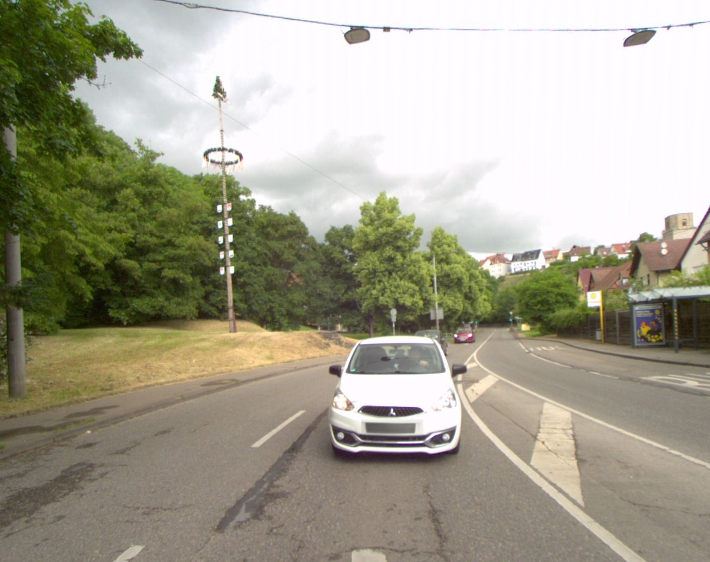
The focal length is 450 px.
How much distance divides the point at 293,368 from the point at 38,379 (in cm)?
933

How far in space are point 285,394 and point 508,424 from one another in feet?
21.1

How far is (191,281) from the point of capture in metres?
38.3

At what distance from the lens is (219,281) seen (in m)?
45.1

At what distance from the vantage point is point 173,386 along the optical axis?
1381cm

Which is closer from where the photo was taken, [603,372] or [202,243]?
[603,372]

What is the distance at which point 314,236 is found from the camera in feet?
213

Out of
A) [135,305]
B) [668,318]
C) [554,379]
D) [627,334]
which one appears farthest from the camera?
[135,305]

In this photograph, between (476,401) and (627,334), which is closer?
(476,401)

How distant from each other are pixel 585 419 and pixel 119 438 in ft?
26.7

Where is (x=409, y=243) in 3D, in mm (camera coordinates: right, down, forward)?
(5401, -3527, 45620)

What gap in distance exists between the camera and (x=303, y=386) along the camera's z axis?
13.8 metres

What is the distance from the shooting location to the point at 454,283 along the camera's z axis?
59.2 m

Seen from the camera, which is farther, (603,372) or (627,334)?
(627,334)

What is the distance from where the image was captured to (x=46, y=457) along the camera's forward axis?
638 centimetres

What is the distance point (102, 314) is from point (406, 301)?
2921 centimetres

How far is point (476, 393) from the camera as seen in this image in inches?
442

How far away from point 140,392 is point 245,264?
3506 cm

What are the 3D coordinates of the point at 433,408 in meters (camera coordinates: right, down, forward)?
(0.91, 1.48, 5.13)

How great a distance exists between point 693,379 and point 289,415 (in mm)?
11109

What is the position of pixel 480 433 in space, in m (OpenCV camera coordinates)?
(2.00, 2.43, 6.97)

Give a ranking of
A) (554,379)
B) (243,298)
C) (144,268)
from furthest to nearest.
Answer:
(243,298) → (144,268) → (554,379)

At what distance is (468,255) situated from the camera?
232 ft
